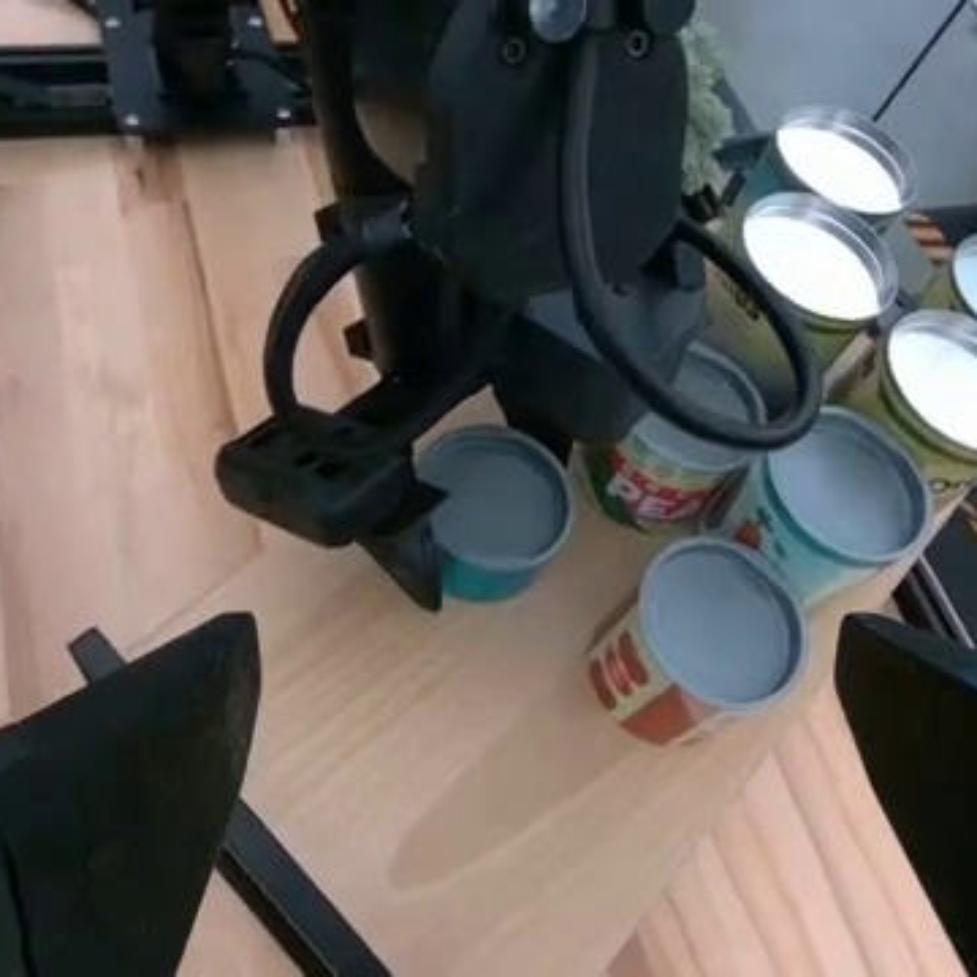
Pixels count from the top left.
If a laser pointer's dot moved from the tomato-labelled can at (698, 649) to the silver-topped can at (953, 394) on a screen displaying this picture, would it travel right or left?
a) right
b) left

a

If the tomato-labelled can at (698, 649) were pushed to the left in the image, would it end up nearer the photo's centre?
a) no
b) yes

b

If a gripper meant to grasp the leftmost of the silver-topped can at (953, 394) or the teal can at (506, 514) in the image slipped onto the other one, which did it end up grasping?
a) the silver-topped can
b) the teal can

a

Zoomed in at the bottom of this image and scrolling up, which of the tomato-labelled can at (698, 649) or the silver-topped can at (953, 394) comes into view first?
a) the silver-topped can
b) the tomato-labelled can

b

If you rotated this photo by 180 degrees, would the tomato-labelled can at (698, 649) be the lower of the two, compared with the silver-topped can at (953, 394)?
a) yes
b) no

b

